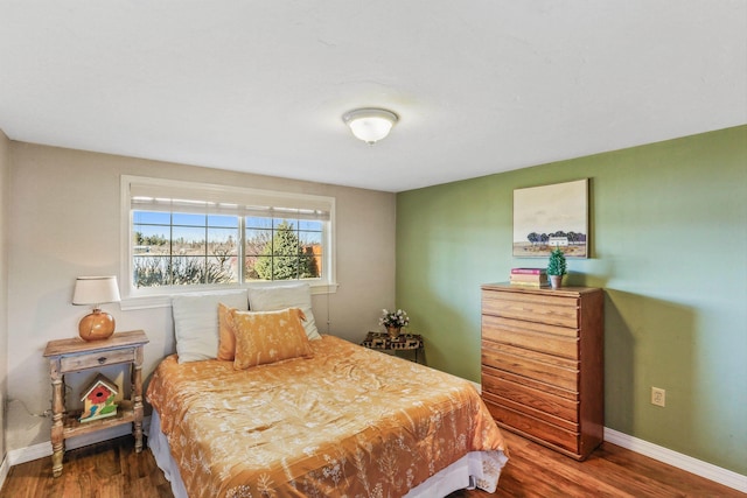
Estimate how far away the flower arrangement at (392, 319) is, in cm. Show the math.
Endpoints: (379, 318), (410, 319)
True size ~ 34.4 cm
Size in pixels = sqrt((410 - 379)**2 + (319 - 318)**2) = 31 px
Focal length ~ 360 px
Distance from the camera = focal length * true size / size in pixels = 360 * 34.4 / 31 = 399.5 cm
